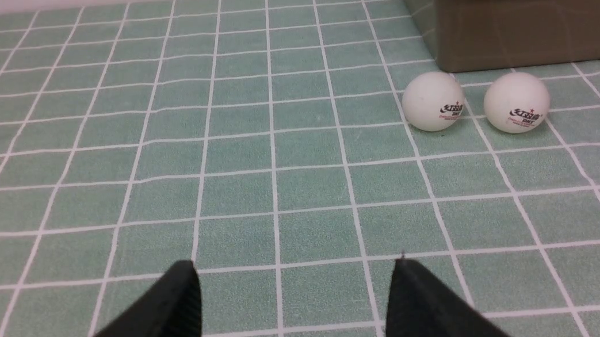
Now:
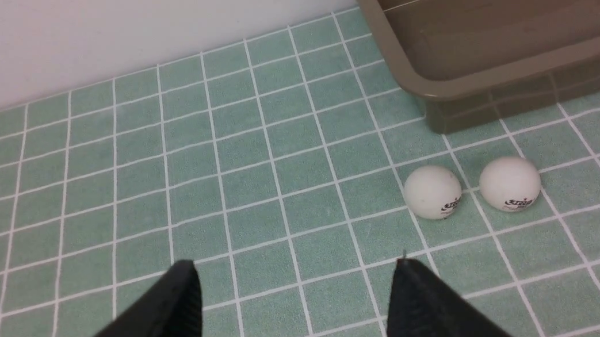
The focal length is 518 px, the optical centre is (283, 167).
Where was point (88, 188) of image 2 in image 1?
[75, 74]
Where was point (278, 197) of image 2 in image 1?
[269, 102]
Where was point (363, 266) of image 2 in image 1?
[346, 164]
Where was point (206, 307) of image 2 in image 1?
[166, 177]
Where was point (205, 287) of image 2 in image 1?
[171, 161]
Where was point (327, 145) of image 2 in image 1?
[329, 70]
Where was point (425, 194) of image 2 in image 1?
[424, 93]
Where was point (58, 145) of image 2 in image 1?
[57, 42]
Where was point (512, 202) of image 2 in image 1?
[517, 112]
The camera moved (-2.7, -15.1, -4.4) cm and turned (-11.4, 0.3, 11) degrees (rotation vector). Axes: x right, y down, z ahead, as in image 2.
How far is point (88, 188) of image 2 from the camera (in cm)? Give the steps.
In image 1: (75, 74)
Lens distortion: small
Without the rotation = (75, 74) rotated by (11.4, -0.3, -11) degrees = (37, 8)
Disparity in y = 8 - 188 = -180 px
Pixels from centre = 8 - 167 = -159 px
Depth = (focal length * move down - pixels from centre * move ahead) / disparity = (518 * (-15.1) - (-159) * (-4.4)) / (-180) = (-7821.8 - 699.6) / (-180) = -8521.4 / (-180) = 47.3 cm
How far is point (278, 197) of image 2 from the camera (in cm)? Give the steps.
In image 1: (269, 102)
Lens distortion: small
Without the rotation = (269, 102) rotated by (11.4, -0.3, -11) degrees = (243, -2)
Disparity in y = -2 - 197 = -199 px
Pixels from centre = -2 - 167 = -169 px
Depth = (focal length * move down - pixels from centre * move ahead) / disparity = (518 * (-15.1) - (-169) * (-4.4)) / (-199) = (-7821.8 - 743.6) / (-199) = -8565.4 / (-199) = 43.0 cm
